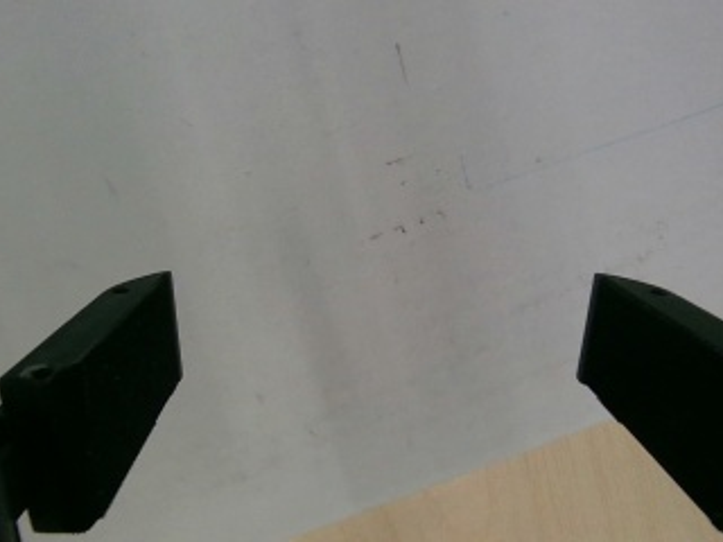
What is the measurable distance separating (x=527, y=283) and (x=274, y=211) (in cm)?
11.3

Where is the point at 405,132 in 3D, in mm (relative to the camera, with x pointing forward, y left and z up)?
(201, -18, 57)

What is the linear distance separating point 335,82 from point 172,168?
0.073 metres

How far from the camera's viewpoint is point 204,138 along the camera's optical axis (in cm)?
18.9

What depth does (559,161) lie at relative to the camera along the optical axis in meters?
0.213

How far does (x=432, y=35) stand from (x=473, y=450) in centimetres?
17.8

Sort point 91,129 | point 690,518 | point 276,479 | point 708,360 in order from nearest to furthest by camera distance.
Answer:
point 708,360 → point 91,129 → point 276,479 → point 690,518

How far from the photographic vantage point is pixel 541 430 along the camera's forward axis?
8.93 inches

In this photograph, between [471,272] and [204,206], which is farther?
[471,272]

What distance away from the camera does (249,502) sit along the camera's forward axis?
21.0 cm

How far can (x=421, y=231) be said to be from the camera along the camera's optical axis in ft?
0.680

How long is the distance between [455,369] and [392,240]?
6.3 centimetres

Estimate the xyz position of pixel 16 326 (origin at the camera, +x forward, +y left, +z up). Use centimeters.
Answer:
(18.6, 13.7, -2.2)

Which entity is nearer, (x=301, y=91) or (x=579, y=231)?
(x=301, y=91)

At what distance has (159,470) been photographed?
20.2cm

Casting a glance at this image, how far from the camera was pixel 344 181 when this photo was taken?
200 mm

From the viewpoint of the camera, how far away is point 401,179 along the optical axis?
0.203m

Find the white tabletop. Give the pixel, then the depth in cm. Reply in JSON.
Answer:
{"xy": [308, 170], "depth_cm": 19.7}
